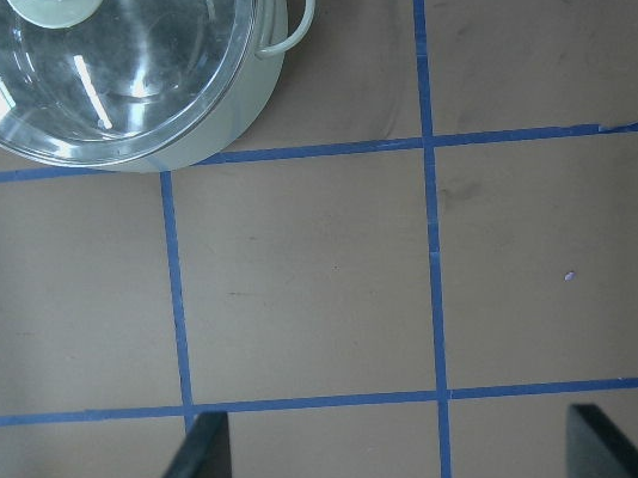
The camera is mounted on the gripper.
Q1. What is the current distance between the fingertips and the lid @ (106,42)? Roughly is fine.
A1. 39 cm

